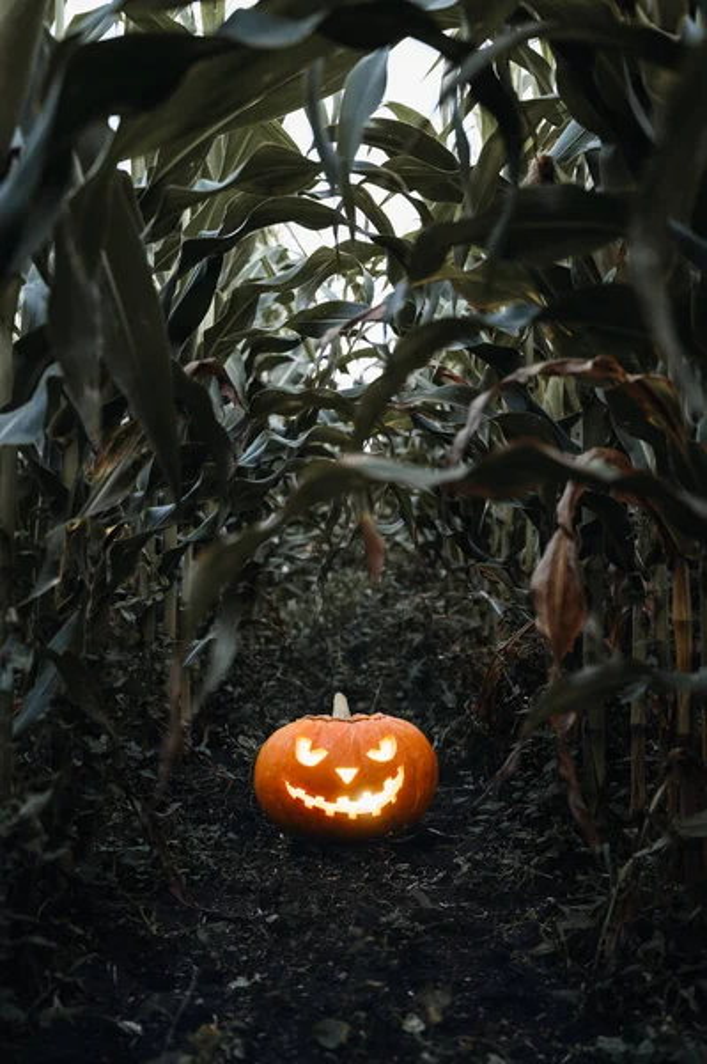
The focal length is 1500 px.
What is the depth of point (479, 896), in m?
2.250
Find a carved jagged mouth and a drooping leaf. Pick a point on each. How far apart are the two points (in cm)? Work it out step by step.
Carved jagged mouth: at (353, 804), depth ≈ 249.1 cm
Drooping leaf: at (139, 334), depth ≈ 167.1 cm
Difference in the image plane ≈ 71.2 cm
Depth difference = 249.1 - 167.1 = 82.0 cm
Total distance = √(difference in the image plane² + depth difference²) = √(71.2² + 82.0²) = 108.6 cm
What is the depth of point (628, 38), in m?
1.582
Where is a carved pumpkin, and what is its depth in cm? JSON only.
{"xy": [346, 775], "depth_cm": 247.1}
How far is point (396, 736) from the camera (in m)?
2.545
